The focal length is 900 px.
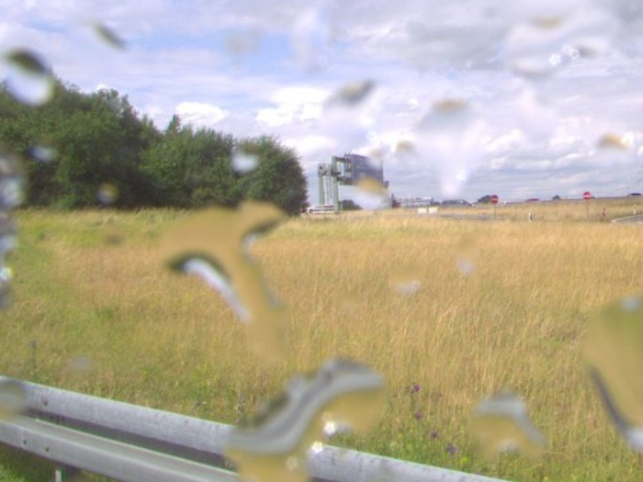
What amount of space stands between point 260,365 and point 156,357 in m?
1.46

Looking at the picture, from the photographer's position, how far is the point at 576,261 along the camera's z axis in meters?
21.0

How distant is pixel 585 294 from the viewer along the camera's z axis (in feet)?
57.7

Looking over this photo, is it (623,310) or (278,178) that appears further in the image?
(278,178)

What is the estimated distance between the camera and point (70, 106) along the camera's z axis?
3008 inches

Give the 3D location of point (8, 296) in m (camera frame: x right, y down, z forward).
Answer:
(-5.40, 0.93, 16.97)

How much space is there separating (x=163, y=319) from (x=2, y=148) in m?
63.2

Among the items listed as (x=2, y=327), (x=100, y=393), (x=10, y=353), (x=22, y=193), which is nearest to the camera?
(x=100, y=393)

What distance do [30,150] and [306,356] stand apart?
72583 mm

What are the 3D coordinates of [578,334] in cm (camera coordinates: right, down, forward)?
(365, 129, 1243)

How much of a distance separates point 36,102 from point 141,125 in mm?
8340

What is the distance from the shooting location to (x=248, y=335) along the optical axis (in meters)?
10.8

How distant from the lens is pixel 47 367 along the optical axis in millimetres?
9561

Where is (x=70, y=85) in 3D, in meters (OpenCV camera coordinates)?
(-20.29, -12.37, 78.30)

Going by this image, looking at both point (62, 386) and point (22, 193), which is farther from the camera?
point (22, 193)

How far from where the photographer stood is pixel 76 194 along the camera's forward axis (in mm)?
70678

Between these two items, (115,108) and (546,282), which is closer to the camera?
(546,282)

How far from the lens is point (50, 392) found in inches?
286

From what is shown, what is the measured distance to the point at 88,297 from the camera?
16.6 meters

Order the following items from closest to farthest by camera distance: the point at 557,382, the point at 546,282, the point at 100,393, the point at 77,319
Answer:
the point at 100,393 → the point at 557,382 → the point at 77,319 → the point at 546,282

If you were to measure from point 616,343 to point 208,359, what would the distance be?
556cm

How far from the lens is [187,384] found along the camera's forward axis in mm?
8652

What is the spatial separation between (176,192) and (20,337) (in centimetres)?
6475
